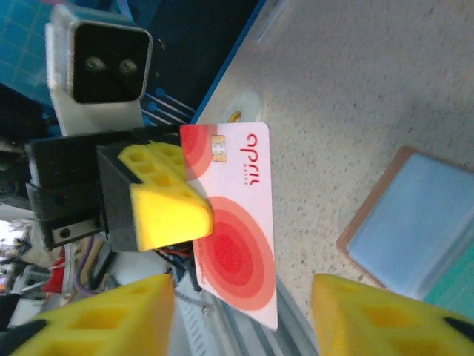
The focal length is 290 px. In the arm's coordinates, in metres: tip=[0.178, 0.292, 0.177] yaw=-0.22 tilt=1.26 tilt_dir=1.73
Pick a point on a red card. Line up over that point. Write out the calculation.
Red card: pixel (237, 222)
Going straight down, the gripper lands at: (445, 335)
Error right in the picture ≈ -0.011 m
Error up in the picture ≈ 0.030 m
Picture right, in the arm's axes = (cos(yaw), sin(yaw)) = (cos(-0.22), sin(-0.22)) = (0.976, -0.218)
Picture up, in the arm's axes = (-sin(yaw), cos(yaw)) = (0.218, 0.976)
Move = error right · picture right + error up · picture up = -0.011 · (0.976, -0.218) + 0.030 · (0.218, 0.976) = (-0.004, 0.032) m
Target = tip + move = (0.178, 0.292) + (-0.004, 0.032) = (0.174, 0.324) m
Length of the move = √((-0.004)² + 0.032²) = 0.032 m
Lined up already (within 0.02 m)? 0.032 ≥ 0.02, so no
